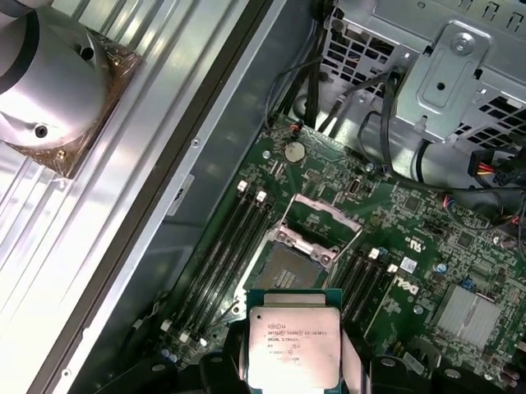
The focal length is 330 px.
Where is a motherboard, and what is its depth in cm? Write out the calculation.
Position in the image: (309, 217)
Edges: (207, 228), (501, 374)
Size in pixels = sqrt((501 - 207)**2 + (374 - 228)**2) = 328 px
Real size ~ 30.2 cm
Depth = focal length * real size / size in pixels = 330 * 30.2 / 328 = 30.4 cm
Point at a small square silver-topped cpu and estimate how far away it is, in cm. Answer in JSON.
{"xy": [294, 342], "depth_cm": 14.5}
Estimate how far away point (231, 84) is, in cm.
17.6
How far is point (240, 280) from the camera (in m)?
0.313
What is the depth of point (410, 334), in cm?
30.0
